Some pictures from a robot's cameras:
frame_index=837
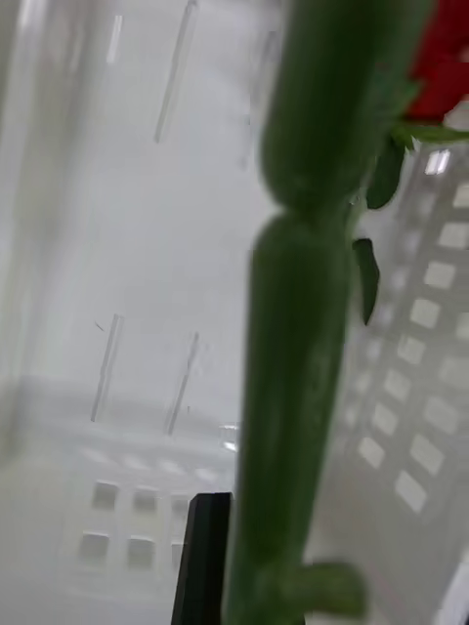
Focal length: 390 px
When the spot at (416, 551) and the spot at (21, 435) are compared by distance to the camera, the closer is the spot at (416, 551).
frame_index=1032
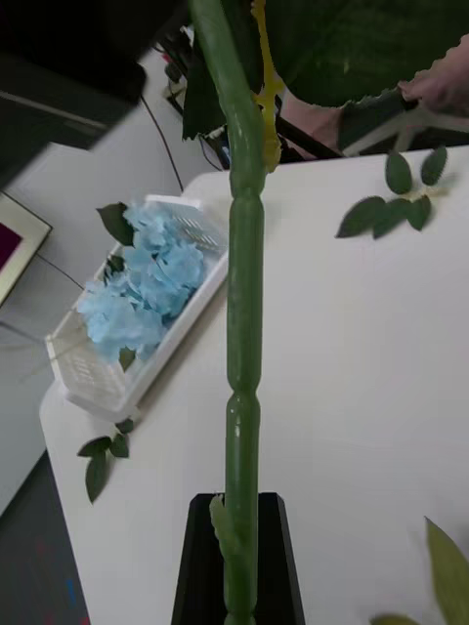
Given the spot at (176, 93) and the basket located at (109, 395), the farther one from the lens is the spot at (176, 93).
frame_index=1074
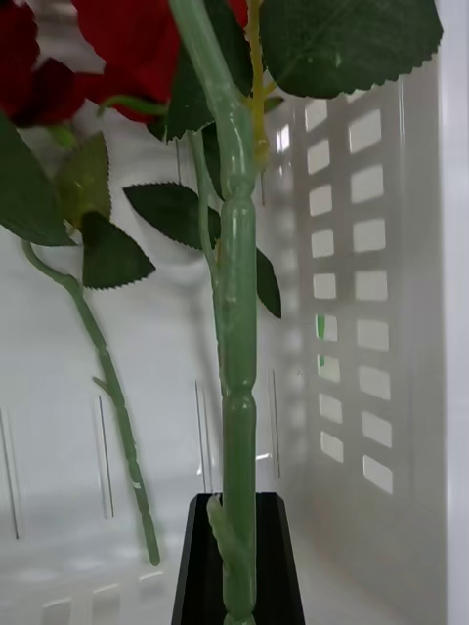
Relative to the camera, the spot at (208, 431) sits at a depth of 237 mm.
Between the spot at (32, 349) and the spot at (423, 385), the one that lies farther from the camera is the spot at (32, 349).
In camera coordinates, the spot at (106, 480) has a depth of 220 mm.
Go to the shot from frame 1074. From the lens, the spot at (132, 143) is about 210 mm away.
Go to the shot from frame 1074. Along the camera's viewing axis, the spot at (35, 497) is 210 mm out.
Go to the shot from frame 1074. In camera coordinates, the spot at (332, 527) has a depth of 241 mm.
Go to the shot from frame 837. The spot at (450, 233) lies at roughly 234 mm from the camera.
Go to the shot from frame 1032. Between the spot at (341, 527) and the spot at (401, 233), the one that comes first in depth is the spot at (341, 527).
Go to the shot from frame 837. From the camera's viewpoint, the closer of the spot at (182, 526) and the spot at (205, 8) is the spot at (205, 8).
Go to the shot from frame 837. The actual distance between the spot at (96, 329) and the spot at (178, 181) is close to 101 mm.
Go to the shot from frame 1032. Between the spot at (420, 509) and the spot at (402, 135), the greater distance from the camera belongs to the spot at (402, 135).
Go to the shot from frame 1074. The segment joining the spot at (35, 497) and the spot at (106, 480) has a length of 37 mm.
